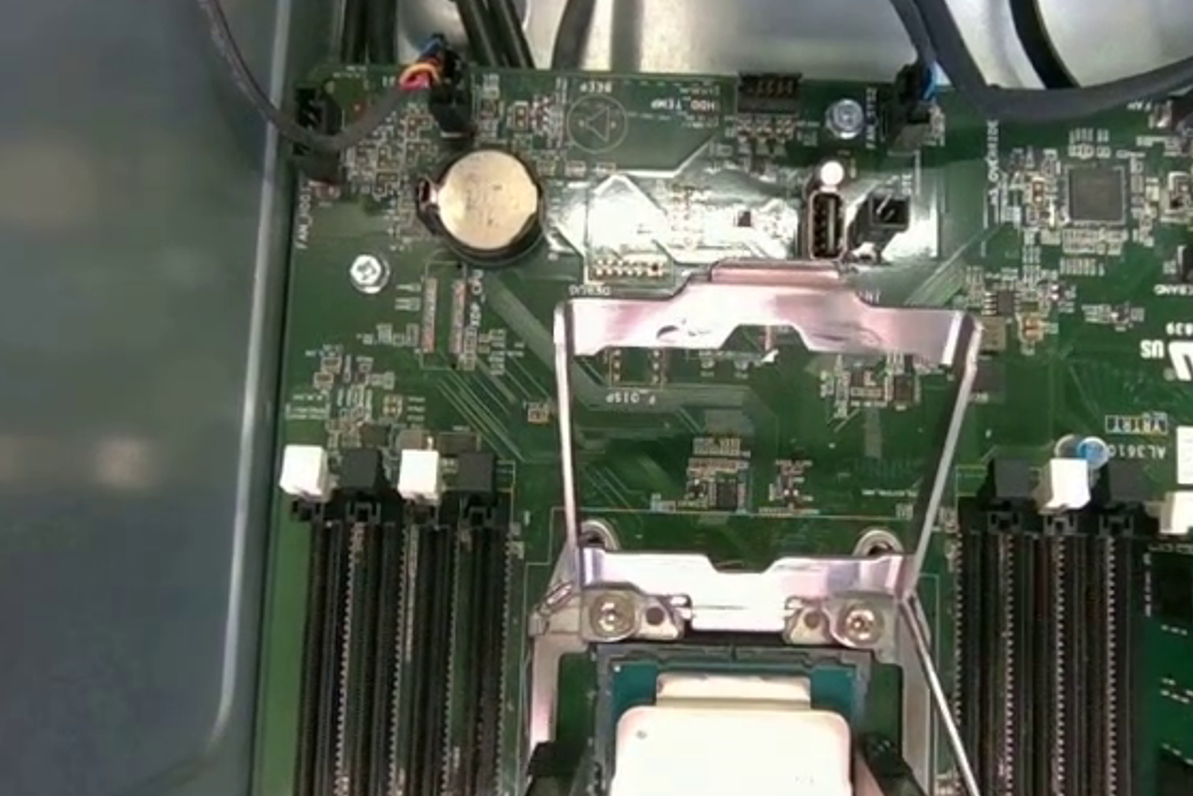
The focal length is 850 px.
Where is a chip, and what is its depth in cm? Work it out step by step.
Position in the image: (1093, 185)
Opposite edges: (1067, 194), (1125, 194)
Size in pixels = 1125 - 1067 = 58 px
Real size ≈ 1.2 cm
Distance = focal length * real size / size in pixels = 850 * 1.2 / 58 = 17.6 cm
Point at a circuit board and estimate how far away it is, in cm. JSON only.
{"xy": [747, 452], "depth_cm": 16.6}
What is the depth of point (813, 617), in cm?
15.8
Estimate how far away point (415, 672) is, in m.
0.159
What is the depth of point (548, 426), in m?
0.166
